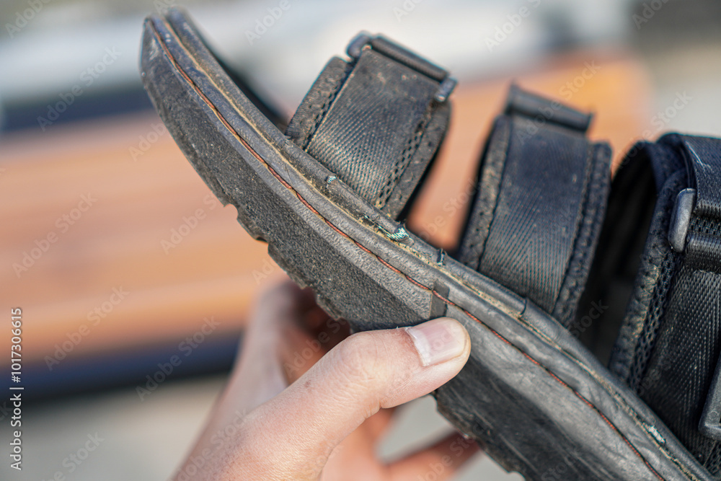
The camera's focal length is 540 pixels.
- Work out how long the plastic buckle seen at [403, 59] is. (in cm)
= 3.2
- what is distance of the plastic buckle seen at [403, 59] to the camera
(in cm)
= 15.5
